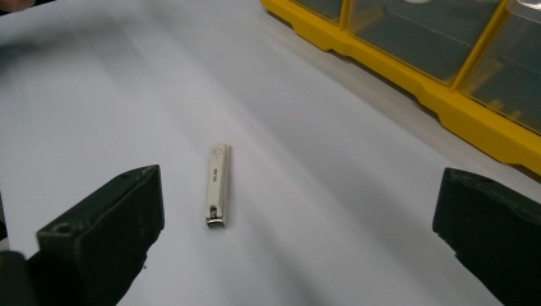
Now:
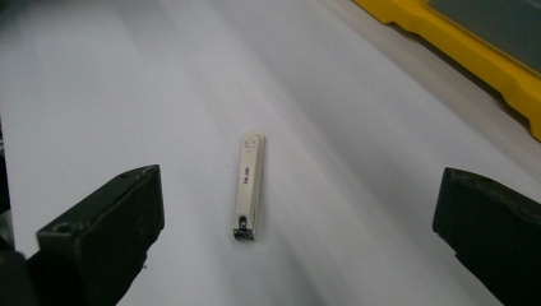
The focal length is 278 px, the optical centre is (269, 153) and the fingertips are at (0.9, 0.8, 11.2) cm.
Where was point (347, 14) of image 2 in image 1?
[295, 46]
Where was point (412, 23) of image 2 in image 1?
[345, 49]
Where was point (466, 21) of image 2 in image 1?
[382, 44]
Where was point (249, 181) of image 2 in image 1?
[217, 179]
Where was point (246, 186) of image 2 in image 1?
[215, 183]
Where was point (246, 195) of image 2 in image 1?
[215, 190]
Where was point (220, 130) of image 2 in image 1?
[192, 144]
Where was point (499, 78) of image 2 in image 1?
[411, 84]
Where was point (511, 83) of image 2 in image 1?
[419, 87]
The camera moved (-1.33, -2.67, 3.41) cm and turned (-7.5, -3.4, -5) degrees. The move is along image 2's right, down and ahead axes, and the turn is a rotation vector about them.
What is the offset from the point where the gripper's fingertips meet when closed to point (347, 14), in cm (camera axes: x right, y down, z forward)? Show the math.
Match in image 1: (295, 46)
Lens distortion: small
Corrected for the turn = (295, 46) rotated by (7.5, 3.4, 5) degrees = (325, 4)
Disparity in x = 325 − 347 = -22 px
Pixels from centre = 325 − 269 = 56 px
Depth = (focal length × move right − pixels from centre × move ahead) / disparity = (278 × (-1.33) − 56 × 3.41) / (-22) = (-369.74 − 190.96) / (-22) = -560.7 / (-22) = 25.5 cm
Right of the camera ≈ 7.3 cm
Down from the camera ≈ -12.9 cm
From the fingertips = (right, down, depth) − fingertips = (7.3, -12.9, 25.5) − (0.9, 0.8, 11.2) = (6.4, -13.7, 14.3) cm
Is that point where the fingertips would close? no
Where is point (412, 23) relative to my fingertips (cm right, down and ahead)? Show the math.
Match in image 1: (345, 49)
Lens distortion: small
Corrected for the turn = (345, 49) rotated by (7.5, 3.4, 5) degrees = (379, 11)
Disparity in x = 379 − 412 = -33 px
Pixels from centre = 379 − 269 = 110 px
Depth = (focal length × move right − pixels from centre × move ahead) / disparity = (278 × (-1.33) − 110 × 3.41) / (-33) = (-369.74 − 375.1) / (-33) = -744.84 / (-33) = 22.6 cm
Right of the camera ≈ 11.8 cm
Down from the camera ≈ -10.7 cm
From the fingertips = (right, down, depth) − fingertips = (11.8, -10.7, 22.6) − (0.9, 0.8, 11.2) = (10.9, -11.5, 11.4) cm
Is that point where the fingertips would close? no
